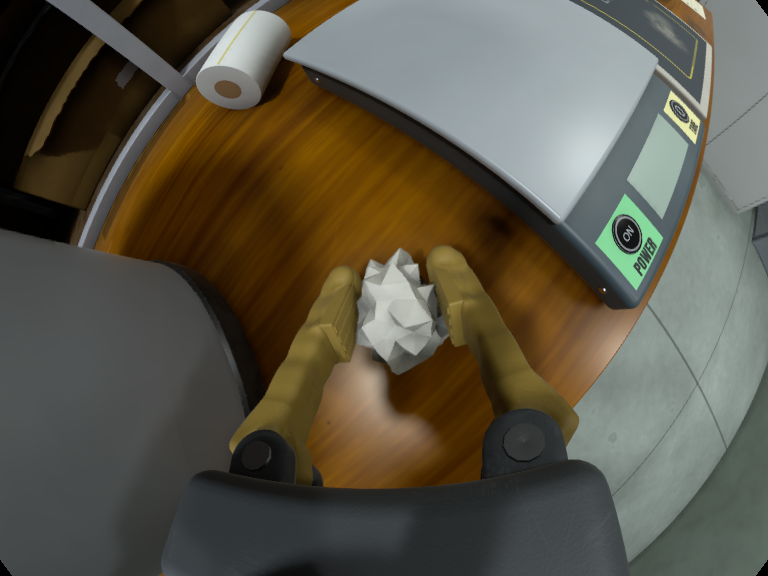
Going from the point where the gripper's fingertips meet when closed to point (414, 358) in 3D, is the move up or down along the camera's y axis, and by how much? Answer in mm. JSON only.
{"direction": "down", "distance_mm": 33}

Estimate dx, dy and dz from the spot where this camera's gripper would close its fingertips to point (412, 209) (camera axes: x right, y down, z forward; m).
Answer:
(0.011, -0.046, 0.033)

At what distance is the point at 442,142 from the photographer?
0.14 metres

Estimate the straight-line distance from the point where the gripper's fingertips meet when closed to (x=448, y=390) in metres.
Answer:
0.07

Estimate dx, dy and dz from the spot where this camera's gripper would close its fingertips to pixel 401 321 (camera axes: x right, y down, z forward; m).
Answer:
(0.000, 0.014, -0.034)

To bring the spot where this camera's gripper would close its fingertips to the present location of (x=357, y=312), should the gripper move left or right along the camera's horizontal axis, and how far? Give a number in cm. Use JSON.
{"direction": "left", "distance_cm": 1.8}

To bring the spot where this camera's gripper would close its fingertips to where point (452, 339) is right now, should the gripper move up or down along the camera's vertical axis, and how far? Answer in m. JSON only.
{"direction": "down", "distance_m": 0.022}

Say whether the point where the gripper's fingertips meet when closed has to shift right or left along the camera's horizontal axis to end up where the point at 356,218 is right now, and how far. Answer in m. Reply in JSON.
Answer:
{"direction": "left", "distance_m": 0.024}

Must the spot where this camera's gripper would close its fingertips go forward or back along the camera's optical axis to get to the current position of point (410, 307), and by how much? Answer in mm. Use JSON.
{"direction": "back", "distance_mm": 31}

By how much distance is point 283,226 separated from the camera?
0.19 metres

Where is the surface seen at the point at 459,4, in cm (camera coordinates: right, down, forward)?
(5.5, -20.6, 12.7)

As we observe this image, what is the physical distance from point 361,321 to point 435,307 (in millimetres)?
32

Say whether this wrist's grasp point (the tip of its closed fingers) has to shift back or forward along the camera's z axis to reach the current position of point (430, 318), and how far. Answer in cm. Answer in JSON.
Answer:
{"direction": "back", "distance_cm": 3.3}

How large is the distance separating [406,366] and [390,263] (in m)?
0.04

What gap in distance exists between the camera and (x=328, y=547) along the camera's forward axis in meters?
0.03

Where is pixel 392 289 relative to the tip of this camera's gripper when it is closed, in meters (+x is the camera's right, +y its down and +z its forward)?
(-0.003, 0.003, -0.027)

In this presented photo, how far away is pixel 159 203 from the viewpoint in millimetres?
226

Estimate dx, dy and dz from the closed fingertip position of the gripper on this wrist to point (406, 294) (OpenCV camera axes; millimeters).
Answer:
(2, 5, -28)

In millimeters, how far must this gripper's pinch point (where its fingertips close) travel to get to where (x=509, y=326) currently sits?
71

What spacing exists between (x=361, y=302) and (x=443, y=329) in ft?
0.13
